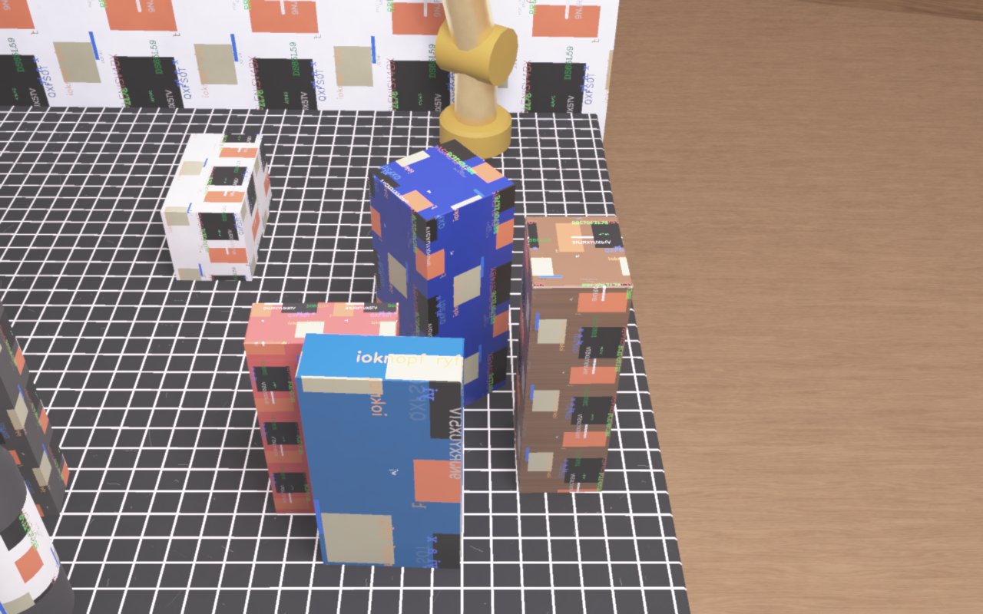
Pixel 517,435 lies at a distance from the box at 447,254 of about 16 centimetres.
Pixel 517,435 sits 77 centimetres from the camera.
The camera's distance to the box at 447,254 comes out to 70 centimetres.
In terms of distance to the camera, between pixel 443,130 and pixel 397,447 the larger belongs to pixel 443,130.
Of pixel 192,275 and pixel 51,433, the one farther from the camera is pixel 192,275.
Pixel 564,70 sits 114 centimetres from the camera.
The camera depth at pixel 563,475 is 74 centimetres.
